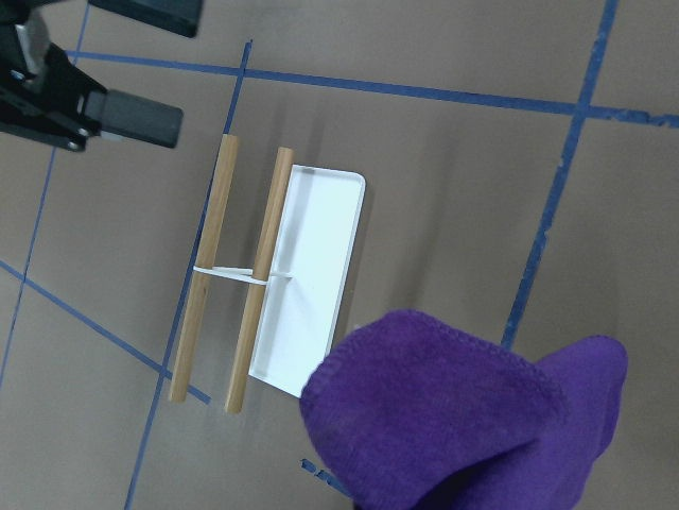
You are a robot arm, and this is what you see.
Question: Out of the point at (307, 193) and the point at (214, 271), which one is the farther away?
Answer: The point at (307, 193).

Question: Estimate the distance that separates the point at (627, 141) and the point at (271, 226).
Answer: Approximately 301 mm.

Question: Between the point at (307, 193) and the point at (580, 279), how far is it?
Answer: Approximately 290 mm.

Question: Estimate how far from the lens the point at (645, 31) is.
Answer: Approximately 384 mm.

Question: how far away is the point at (627, 141) from the camera in this shot
Answer: Approximately 385 mm.

Question: What's the depth to the point at (580, 279)?
Answer: Approximately 395 mm.

Question: How far from the point at (645, 31) is the point at (214, 271)?
Answer: Approximately 405 mm.

Question: At what distance from the camera does the point at (607, 133) appear?
Answer: Approximately 394 mm.

